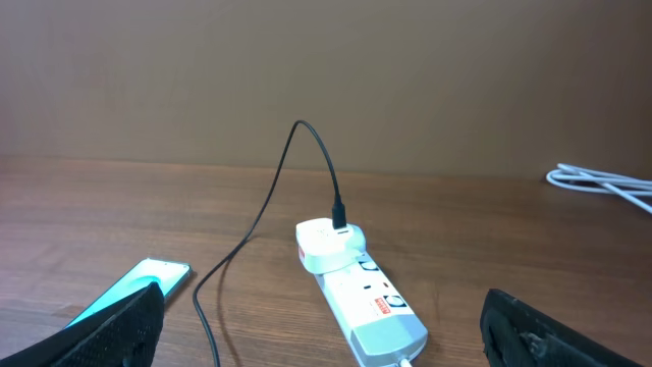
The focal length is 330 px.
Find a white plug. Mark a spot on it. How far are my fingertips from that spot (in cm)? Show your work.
Where the fingertips would meet: pixel (322, 304), depth: about 9.5 cm
White plug: pixel (331, 246), depth: about 33.7 cm
Forward = object depth - fingertip depth = 33.7 - 9.5 = 24.2 cm
Right of the fingertips: about 0.9 cm
Down from the fingertips: about 3.0 cm
Distance = sqrt(forward^2 + right^2 + down^2) = sqrt(24.2^2 + 0.9^2 + 3.0^2) = 24.4 cm
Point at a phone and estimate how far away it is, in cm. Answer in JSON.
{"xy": [168, 273], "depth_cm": 36.9}
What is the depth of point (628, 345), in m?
0.292
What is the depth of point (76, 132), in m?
0.693
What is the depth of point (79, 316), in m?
0.316
